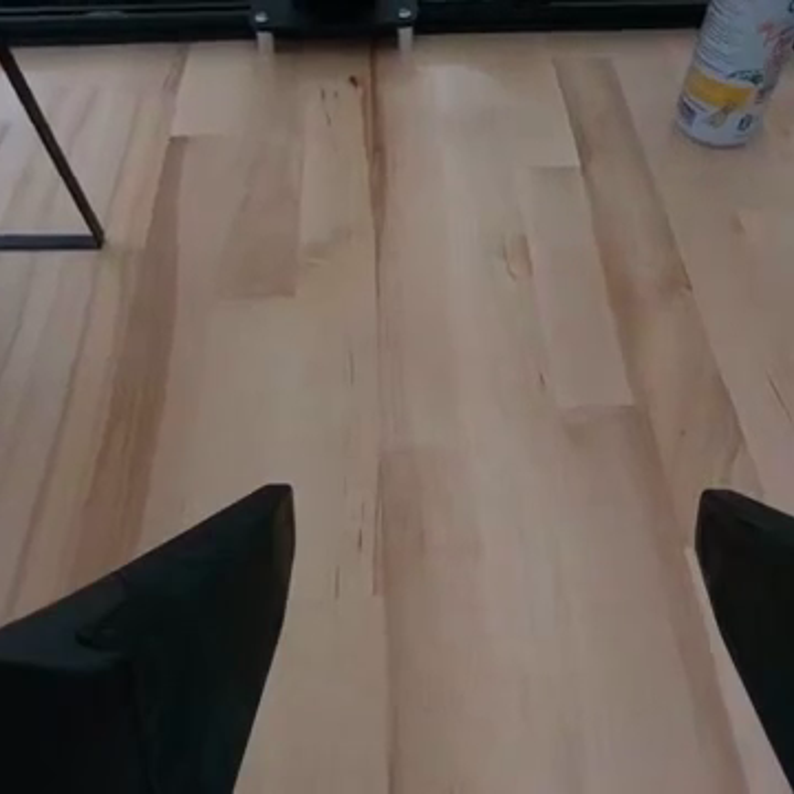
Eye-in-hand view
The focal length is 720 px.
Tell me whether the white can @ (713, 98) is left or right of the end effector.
right
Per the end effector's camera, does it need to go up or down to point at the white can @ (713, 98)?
up
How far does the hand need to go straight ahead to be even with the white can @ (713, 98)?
roughly 394 mm
